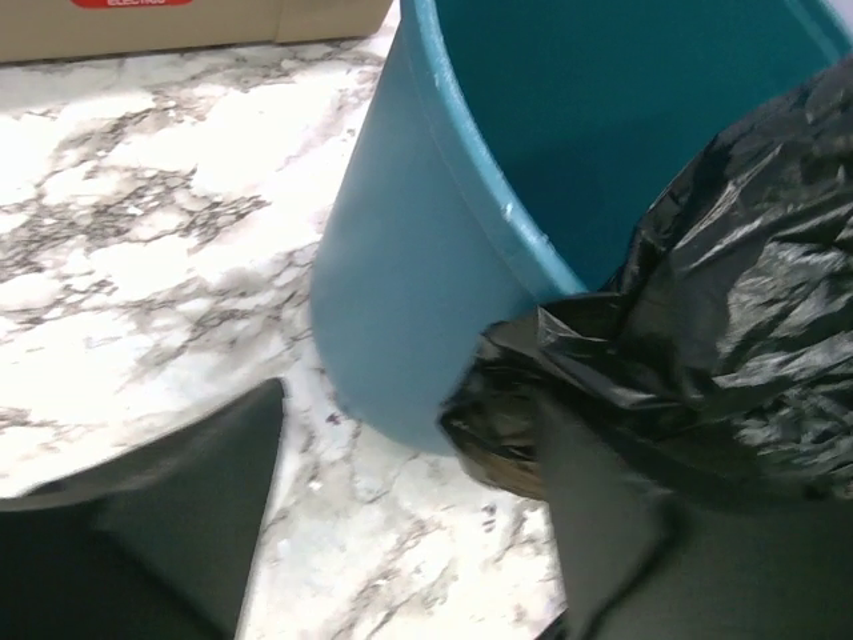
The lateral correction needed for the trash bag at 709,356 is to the right.
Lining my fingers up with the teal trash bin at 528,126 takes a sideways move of 2.8 inches right.
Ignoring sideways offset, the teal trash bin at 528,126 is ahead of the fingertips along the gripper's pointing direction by 9.6 inches.
